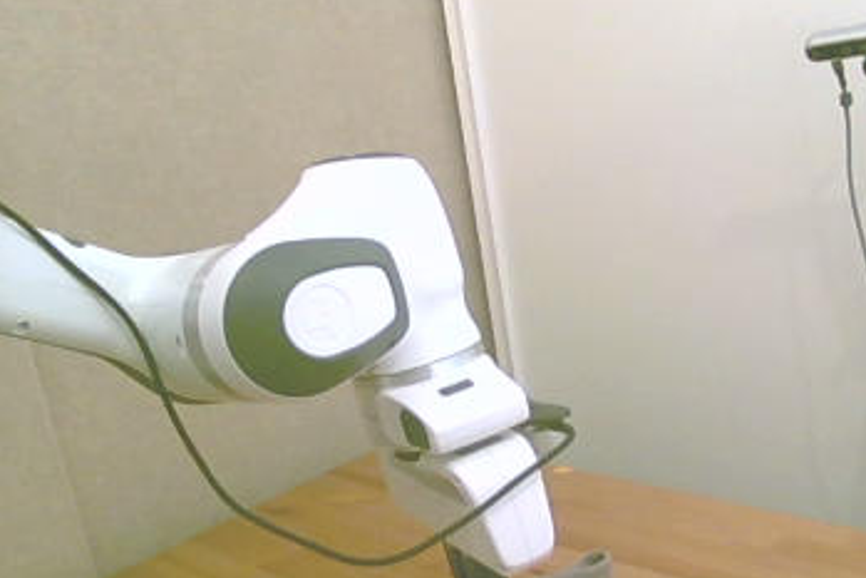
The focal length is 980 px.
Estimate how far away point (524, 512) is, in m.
0.565
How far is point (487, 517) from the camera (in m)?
0.556
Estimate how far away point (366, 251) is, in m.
0.548
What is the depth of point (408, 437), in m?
0.590
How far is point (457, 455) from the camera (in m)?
0.564
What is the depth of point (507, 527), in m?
0.560
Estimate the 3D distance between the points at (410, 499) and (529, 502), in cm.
15.2
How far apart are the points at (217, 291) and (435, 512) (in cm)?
21.5
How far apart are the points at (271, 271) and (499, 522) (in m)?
0.187
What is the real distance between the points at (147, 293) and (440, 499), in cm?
21.8
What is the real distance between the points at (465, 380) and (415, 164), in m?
0.135
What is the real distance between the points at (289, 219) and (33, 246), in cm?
13.8
